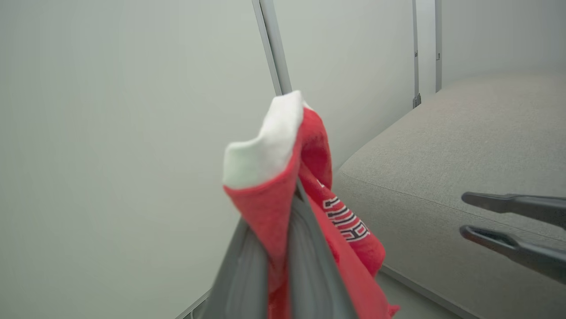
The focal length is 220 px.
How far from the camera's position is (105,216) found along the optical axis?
46.7 centimetres

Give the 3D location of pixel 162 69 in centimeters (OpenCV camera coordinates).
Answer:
(-27.8, -19.1, 49.9)

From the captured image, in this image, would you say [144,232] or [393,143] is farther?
[393,143]

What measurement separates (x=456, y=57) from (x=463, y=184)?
3.797 feet

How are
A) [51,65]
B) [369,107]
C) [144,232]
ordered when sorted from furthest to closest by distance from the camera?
1. [369,107]
2. [144,232]
3. [51,65]

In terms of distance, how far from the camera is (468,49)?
3.639ft

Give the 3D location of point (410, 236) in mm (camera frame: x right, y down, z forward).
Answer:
(265, 175, 441)

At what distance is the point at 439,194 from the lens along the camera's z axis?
408 millimetres

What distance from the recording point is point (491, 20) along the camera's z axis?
38.63 inches

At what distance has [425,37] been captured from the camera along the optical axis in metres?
1.25

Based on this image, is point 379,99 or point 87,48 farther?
point 379,99

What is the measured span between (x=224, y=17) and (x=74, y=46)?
340mm

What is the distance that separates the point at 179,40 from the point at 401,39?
1.21 meters

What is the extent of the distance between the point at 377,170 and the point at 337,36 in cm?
61.6

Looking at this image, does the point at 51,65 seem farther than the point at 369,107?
No

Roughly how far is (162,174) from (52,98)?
0.836 feet

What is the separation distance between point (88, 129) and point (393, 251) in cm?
70.8

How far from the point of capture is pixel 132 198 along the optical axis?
0.50m

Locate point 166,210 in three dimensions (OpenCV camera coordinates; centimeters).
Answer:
(-29.5, 14.8, 55.0)

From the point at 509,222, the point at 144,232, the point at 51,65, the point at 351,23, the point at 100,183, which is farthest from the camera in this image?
the point at 351,23

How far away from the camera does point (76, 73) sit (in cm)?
40.5

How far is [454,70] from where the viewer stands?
120.8cm

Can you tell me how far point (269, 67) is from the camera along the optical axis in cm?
68.8
